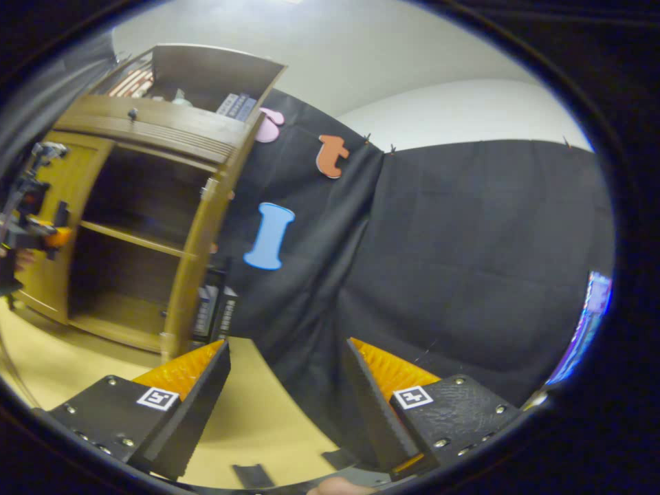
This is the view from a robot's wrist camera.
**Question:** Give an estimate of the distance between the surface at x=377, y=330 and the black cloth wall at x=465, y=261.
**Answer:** My estimate is 0.481 metres.

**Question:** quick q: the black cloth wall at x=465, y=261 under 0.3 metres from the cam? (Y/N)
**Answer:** N

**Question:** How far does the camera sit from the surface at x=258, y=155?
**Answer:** 0.888 metres or so.

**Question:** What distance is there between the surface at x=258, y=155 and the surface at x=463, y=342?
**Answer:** That's roughly 1.194 metres.

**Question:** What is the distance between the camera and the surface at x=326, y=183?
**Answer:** Roughly 1.104 metres.

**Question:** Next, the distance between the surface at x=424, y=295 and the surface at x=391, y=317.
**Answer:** Around 0.170 metres, point to point.

